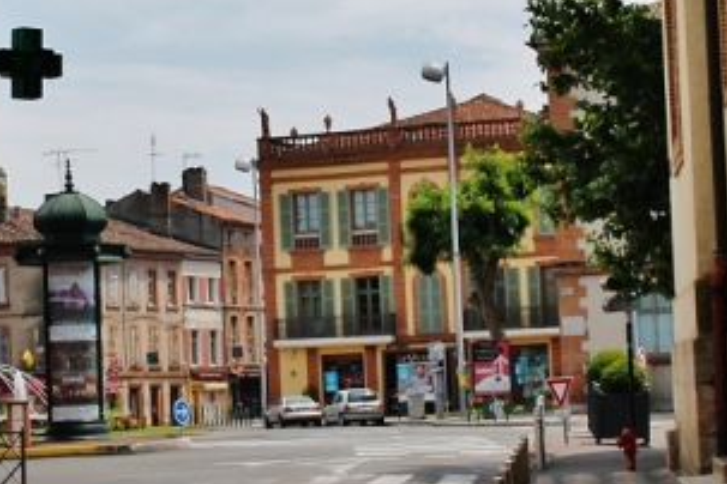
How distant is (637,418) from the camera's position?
121 ft

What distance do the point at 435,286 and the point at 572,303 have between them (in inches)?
277

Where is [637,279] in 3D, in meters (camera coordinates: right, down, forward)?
(4.48, 0.61, 32.62)

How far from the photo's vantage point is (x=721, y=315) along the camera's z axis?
840 inches

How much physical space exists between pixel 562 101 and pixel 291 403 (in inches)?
646

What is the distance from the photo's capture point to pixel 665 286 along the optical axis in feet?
106

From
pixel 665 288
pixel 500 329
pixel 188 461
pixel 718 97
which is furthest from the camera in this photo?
pixel 500 329

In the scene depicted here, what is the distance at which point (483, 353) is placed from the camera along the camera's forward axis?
56129mm

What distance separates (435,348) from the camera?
7151 cm

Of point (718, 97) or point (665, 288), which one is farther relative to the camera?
point (665, 288)

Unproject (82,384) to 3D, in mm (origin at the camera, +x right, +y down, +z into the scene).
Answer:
(-6830, 3474, 47961)

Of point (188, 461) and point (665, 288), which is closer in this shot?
point (665, 288)

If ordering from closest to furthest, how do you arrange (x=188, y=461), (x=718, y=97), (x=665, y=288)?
1. (x=718, y=97)
2. (x=665, y=288)
3. (x=188, y=461)

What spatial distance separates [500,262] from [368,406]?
10571 millimetres

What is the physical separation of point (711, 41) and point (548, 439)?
21.6 m

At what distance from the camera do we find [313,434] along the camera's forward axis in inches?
2069

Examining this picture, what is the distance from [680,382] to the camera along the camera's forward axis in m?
25.3

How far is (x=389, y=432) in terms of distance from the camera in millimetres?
52427

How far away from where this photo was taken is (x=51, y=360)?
47.6 metres

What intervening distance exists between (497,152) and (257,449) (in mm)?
30360

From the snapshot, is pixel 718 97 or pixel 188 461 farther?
pixel 188 461

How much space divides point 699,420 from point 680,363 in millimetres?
1847

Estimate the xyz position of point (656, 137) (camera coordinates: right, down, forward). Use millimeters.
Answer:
(4525, -1613, 30817)
